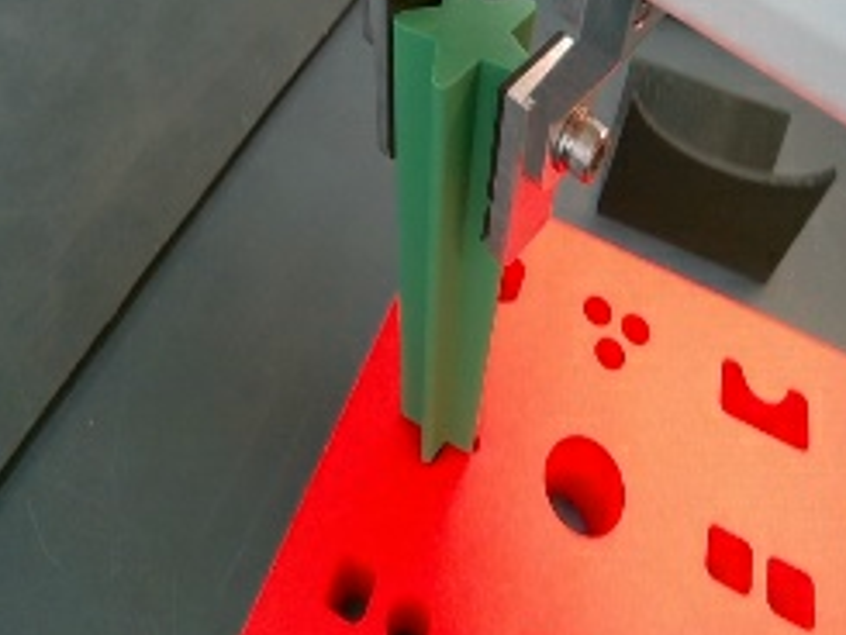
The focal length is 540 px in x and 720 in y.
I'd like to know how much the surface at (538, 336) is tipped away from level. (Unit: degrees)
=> 0°
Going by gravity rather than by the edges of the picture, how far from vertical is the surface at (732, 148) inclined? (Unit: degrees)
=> 39°
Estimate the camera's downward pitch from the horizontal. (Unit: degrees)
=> 55°
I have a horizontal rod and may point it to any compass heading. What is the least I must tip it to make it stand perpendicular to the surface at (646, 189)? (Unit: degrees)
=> 1°
